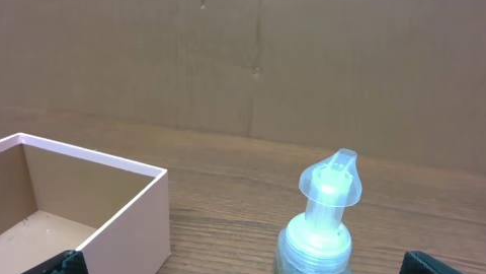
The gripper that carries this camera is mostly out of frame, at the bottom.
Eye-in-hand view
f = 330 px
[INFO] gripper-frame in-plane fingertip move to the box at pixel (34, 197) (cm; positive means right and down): [-24.2, 14.0]
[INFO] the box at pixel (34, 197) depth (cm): 38.5
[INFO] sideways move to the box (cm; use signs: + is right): -24.2
